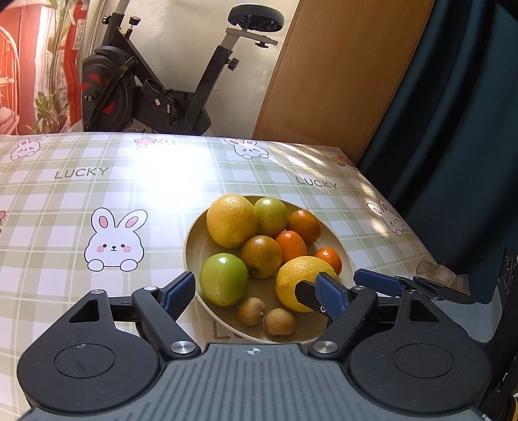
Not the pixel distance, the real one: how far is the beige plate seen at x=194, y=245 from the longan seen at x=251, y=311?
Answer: 90mm
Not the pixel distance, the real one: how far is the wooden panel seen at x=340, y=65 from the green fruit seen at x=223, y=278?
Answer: 554mm
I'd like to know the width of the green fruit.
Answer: 43mm
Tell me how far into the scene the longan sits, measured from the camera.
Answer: 203mm
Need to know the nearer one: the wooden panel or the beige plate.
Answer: the beige plate
